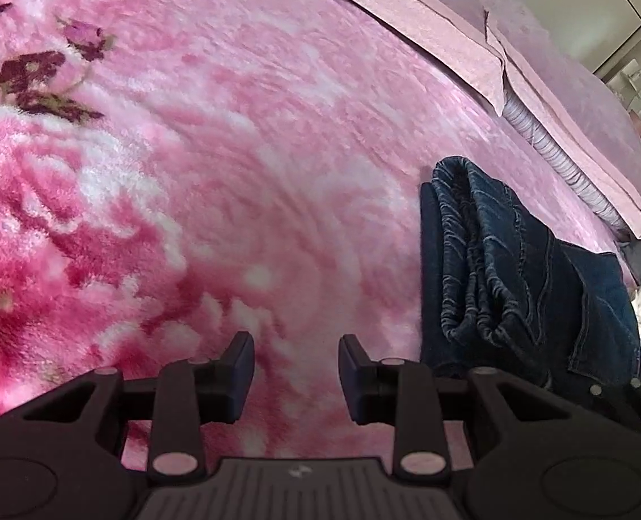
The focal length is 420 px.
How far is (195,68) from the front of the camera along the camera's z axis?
0.261 meters

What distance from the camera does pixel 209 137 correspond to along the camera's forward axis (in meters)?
0.228

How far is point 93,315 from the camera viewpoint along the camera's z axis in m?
0.134

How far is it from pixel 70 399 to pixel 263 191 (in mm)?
167

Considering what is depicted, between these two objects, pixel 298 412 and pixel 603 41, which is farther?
pixel 603 41

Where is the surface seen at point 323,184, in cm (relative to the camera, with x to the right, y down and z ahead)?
(0.2, -4.8, 26.9)

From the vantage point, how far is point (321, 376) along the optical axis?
182 millimetres

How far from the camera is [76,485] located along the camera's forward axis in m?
0.050

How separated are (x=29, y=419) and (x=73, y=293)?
7.4cm

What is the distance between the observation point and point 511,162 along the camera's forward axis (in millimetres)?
678

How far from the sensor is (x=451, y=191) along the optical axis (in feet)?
1.014

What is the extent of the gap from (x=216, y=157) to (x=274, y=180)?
0.123 ft

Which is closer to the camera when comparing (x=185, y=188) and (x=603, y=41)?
(x=185, y=188)

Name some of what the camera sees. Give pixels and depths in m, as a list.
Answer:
- pink floral blanket [150, 174]: 0.185 m
- pink pillows [427, 9]: 0.624 m

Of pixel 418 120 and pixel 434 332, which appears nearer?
pixel 434 332

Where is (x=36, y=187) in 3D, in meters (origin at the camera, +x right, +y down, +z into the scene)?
(-0.113, -0.028, 0.140)

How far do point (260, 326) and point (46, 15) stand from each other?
9.39 inches

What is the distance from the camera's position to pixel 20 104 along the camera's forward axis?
15.2cm
